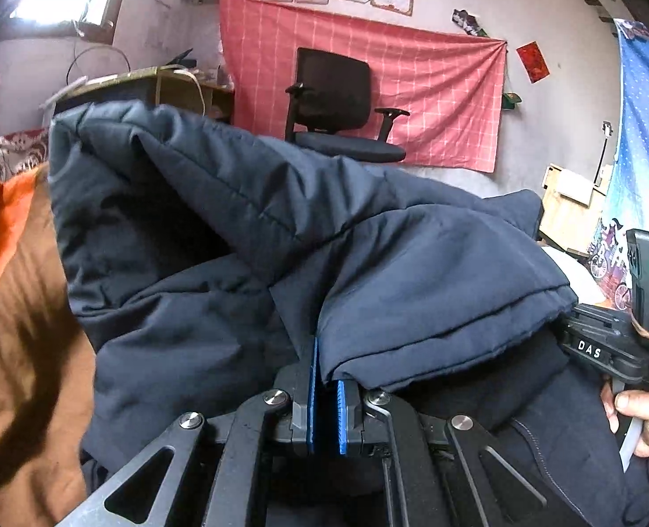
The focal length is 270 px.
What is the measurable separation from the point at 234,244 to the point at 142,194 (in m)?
0.060

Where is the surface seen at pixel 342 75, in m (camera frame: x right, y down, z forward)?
(0.092, -0.993, 1.176)

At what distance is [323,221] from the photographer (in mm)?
129

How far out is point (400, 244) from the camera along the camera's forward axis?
0.138 metres

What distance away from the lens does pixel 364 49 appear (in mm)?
1190

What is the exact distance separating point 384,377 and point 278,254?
7.2 cm

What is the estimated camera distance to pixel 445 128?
1516 mm

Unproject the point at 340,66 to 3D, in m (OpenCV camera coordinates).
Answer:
(0.086, -1.048, 1.159)

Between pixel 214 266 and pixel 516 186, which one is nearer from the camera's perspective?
pixel 214 266

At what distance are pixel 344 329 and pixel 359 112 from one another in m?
1.465

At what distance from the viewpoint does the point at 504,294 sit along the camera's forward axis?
11.3cm

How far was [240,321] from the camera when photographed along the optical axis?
0.367 ft

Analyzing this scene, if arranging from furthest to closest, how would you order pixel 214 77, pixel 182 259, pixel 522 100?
pixel 522 100, pixel 214 77, pixel 182 259

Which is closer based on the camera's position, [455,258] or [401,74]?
[455,258]

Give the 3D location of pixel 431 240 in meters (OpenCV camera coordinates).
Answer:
(0.057, -0.013, 0.138)

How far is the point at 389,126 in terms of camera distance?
4.158 ft

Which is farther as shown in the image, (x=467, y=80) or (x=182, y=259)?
(x=467, y=80)

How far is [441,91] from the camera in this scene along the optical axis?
136.9 centimetres

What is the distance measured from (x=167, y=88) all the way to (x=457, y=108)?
1.697m

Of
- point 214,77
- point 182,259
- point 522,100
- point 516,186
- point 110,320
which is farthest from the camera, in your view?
point 516,186

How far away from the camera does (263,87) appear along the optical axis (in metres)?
1.235

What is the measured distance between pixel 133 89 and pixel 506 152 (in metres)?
2.257

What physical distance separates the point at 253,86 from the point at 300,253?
4.940ft
